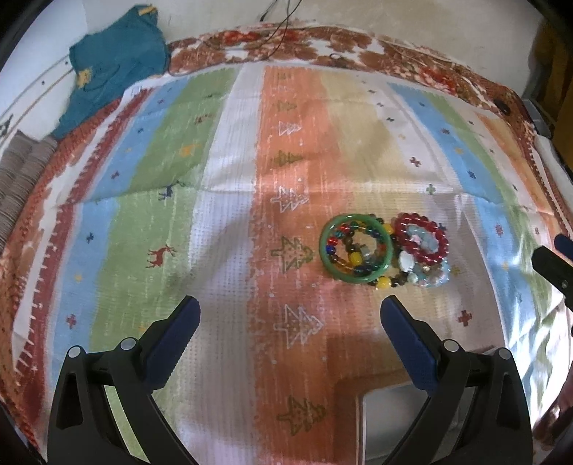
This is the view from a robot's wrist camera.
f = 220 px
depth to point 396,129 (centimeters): 32.0
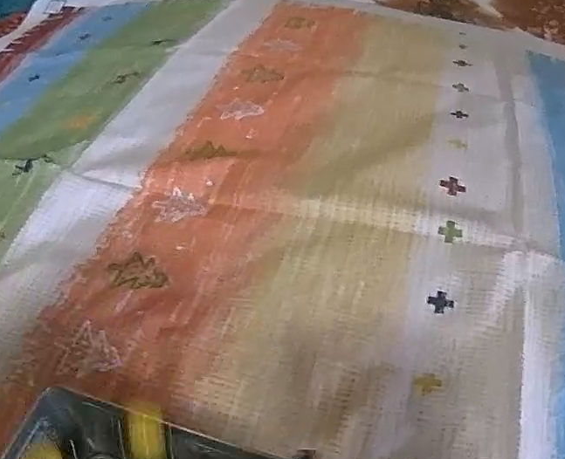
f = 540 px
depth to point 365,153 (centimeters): 42.0
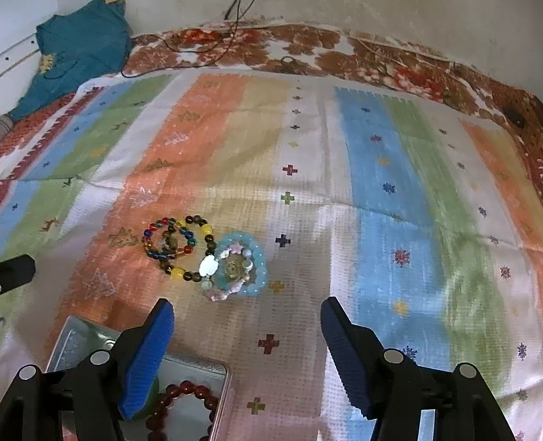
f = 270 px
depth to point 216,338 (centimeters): 22.7
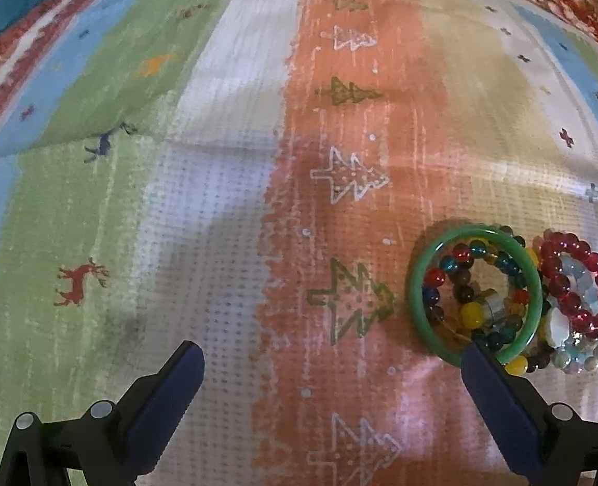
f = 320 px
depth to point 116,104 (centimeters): 17.4
